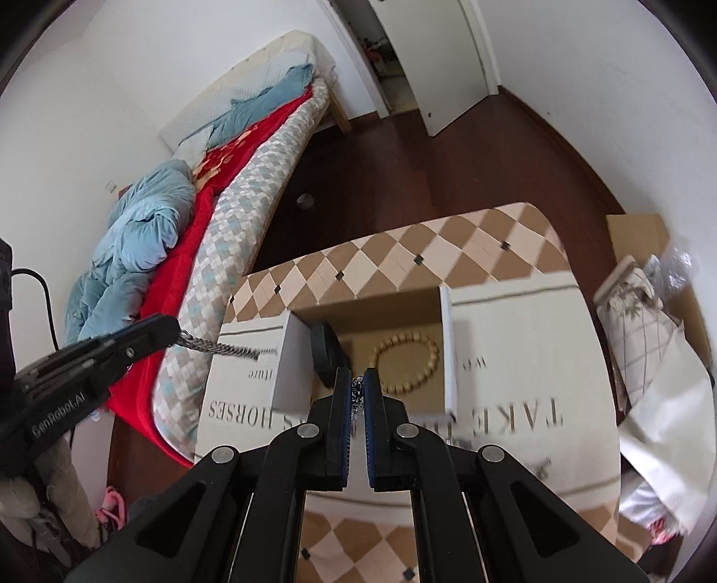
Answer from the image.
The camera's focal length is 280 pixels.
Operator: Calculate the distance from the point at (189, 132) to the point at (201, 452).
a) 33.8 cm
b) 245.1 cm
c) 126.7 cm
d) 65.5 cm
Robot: b
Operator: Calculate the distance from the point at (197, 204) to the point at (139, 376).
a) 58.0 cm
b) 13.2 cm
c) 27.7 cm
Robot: a
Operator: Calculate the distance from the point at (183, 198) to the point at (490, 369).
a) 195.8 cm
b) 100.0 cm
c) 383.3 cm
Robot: b
